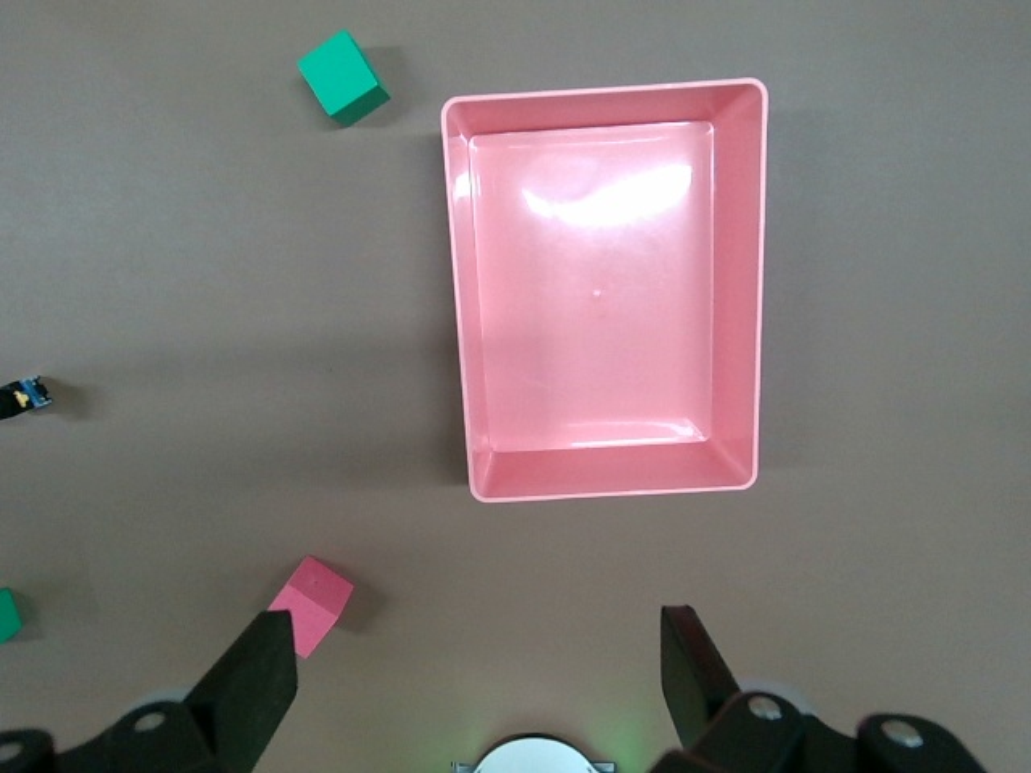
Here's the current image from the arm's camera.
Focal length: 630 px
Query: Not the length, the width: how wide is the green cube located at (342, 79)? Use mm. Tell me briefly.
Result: About 50 millimeters across.
